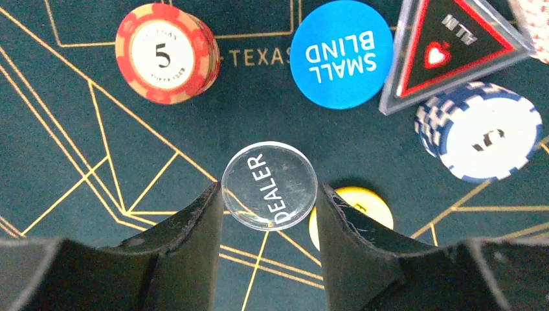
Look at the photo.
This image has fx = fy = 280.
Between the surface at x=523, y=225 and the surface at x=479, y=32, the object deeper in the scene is the surface at x=523, y=225.
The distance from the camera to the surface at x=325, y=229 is 4.1in.
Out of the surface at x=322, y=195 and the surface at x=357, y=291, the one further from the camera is the surface at x=322, y=195.
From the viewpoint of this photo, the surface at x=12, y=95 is 6.1in away.
